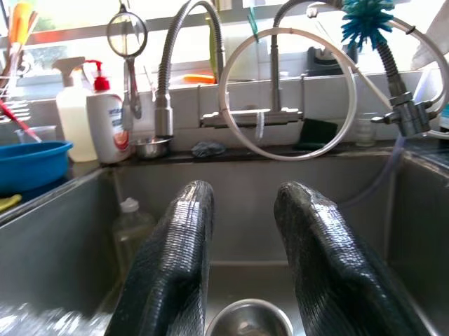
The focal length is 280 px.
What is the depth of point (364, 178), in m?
0.496
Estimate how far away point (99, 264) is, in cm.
48.8
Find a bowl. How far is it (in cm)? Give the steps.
Position in the image: (250, 316)
Opposite edges: (215, 317), (287, 317)
Size in the image = 287 - 215 = 72 px
Actual size: about 10.7 cm
Distance = focal length * actual size / size in the image = 280 * 10.7 / 72 = 41.6 cm
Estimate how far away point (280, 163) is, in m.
0.507
